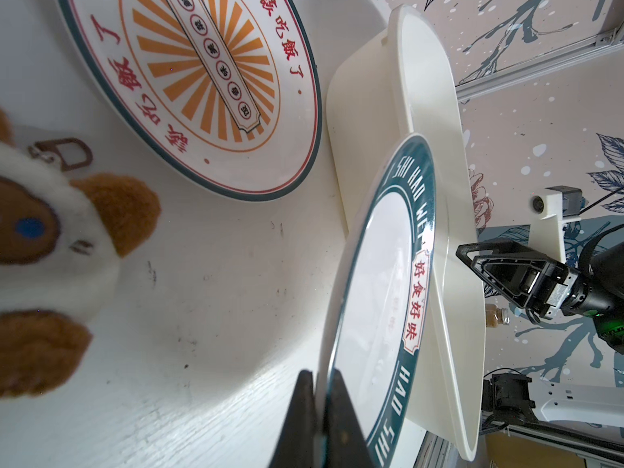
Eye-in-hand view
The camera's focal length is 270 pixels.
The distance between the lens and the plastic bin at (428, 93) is 0.441 m.
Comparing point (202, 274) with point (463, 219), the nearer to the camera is point (202, 274).
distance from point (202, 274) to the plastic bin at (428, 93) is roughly 0.447 m
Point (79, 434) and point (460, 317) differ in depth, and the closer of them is point (79, 434).
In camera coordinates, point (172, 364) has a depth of 0.145 m.
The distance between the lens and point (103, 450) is 0.119 m.
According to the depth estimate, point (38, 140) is 0.108 m from the camera.
